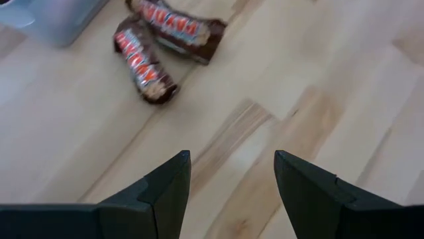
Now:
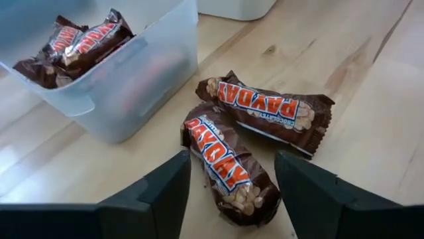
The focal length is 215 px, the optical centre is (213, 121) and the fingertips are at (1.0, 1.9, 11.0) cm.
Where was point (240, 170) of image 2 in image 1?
[152, 72]
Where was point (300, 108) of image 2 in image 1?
[200, 29]
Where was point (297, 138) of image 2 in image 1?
[197, 50]
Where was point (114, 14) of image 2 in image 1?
out of view
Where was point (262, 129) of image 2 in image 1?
[173, 42]
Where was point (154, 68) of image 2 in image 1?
out of view
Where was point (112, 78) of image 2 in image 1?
out of view
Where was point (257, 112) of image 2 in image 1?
[169, 29]
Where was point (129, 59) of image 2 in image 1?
out of view
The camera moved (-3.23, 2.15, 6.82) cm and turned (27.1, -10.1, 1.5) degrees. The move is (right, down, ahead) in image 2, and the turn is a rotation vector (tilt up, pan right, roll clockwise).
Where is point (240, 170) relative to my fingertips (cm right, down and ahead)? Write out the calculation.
In image 1: (152, 72)
Lens distortion: small
With the camera's turn undone = (152, 72) rotated by (-27.1, 10.1, -1.5) degrees = (192, 177)
Shift in x = 192 - 240 = -48 px
Pixels from centre = 192 - 213 = -21 px
Depth = (focal length × move right - pixels from centre × move ahead) / shift = (215 × (-3.23) - (-21) × 6.82) / (-48) = (-694.45 - (-143.22)) / (-48) = -551.23 / (-48) = 11.5 cm
Right of the camera = (x - centre x) × depth / focal length = (240 - 213) × 11.5 / 215 = 1.4 cm
Down from the camera = (y - centre y) × depth / focal length = (170 - 121) × 11.5 / 215 = 2.6 cm
From the fingertips = (right, down, depth) - fingertips = (1.4, 2.6, 11.5) - (1.0, 1.9, 11.0) = (0.4, 0.7, 0.5) cm
Between the fingers? yes
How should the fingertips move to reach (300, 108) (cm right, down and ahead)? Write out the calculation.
In image 1: (200, 29)
Lens distortion: small
With the camera's turn undone = (200, 29) rotated by (-27.1, 10.1, -1.5) degrees = (237, 136)
Shift in x = 237 - 300 = -63 px
Pixels from centre = 237 - 213 = 24 px
Depth = (focal length × move right - pixels from centre × move ahead) / shift = (215 × (-3.23) - 24 × 6.82) / (-63) = (-694.45 - 163.68) / (-63) = -858.13 / (-63) = 13.6 cm
Right of the camera = (x - centre x) × depth / focal length = (300 - 213) × 13.6 / 215 = 5.5 cm
Down from the camera = (y - centre y) × depth / focal length = (108 - 121) × 13.6 / 215 = -0.8 cm
From the fingertips = (right, down, depth) - fingertips = (5.5, -0.8, 13.6) - (1.0, 1.9, 11.0) = (4.5, -2.7, 2.6) cm
Between the fingers? no
